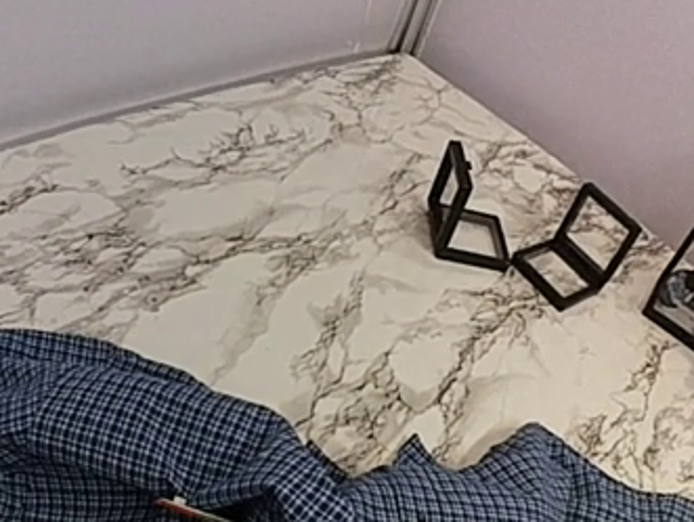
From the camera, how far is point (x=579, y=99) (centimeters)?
80.9

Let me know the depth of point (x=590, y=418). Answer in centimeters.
52.0

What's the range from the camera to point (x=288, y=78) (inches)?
30.6

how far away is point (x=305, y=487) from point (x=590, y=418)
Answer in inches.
12.2

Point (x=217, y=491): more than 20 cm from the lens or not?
Yes

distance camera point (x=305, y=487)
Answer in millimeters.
289

